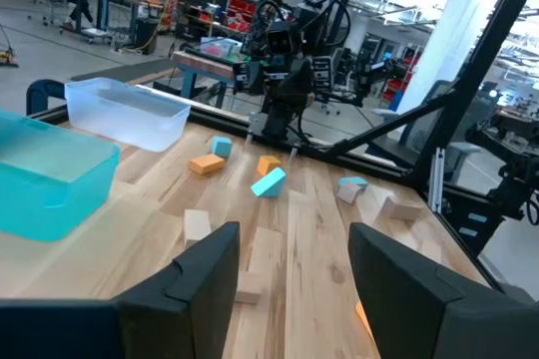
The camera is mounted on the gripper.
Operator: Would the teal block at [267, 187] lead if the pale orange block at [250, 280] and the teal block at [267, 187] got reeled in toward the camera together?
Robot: no
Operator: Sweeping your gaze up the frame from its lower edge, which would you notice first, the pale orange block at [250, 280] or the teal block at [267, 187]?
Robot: the pale orange block
